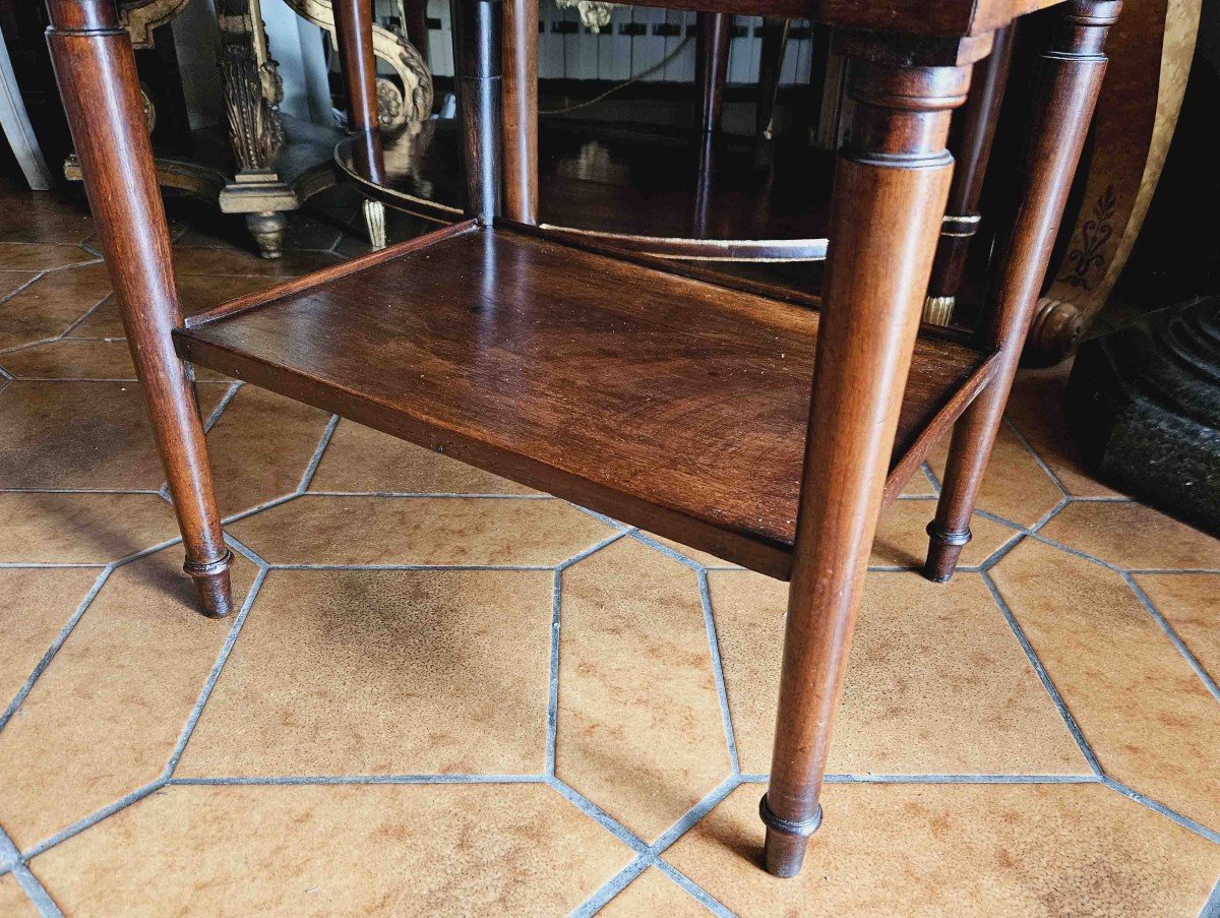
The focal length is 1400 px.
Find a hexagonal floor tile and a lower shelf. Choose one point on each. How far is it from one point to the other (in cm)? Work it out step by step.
Hexagonal floor tile: pixel (421, 531), depth ≈ 110.6 cm
Lower shelf: pixel (577, 375), depth ≈ 86.3 cm
Difference across the image ≈ 16.9 cm
Depth difference = 110.6 - 86.3 = 24.3 cm
Straight-line distance = √(difference across the image² + depth difference²) = √(16.9² + 24.3²) = 29.6 cm
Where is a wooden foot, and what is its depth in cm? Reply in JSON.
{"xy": [853, 403], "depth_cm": 65.9}
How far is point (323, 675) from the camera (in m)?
0.947
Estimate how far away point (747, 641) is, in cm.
98.9
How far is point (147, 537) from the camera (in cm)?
109.2
